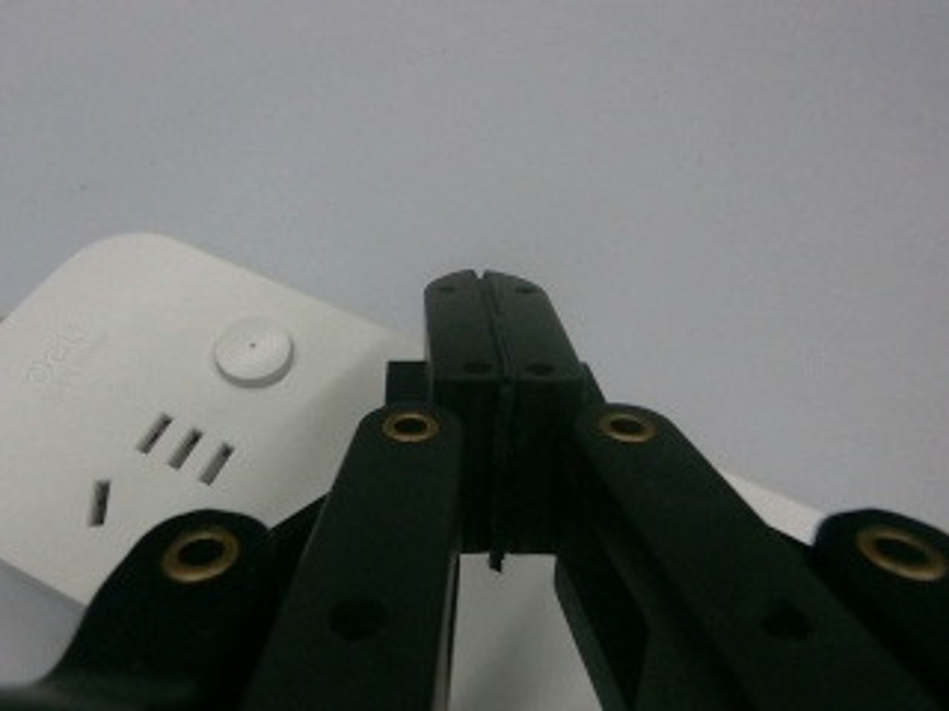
Which border of the image, left or right, is nearer to the white power strip near [164, 392]?
Options: right | left

left

Does the left side of the frame lie nearer to the round button near [256, 342] than the right side does?
Options: yes | no

yes

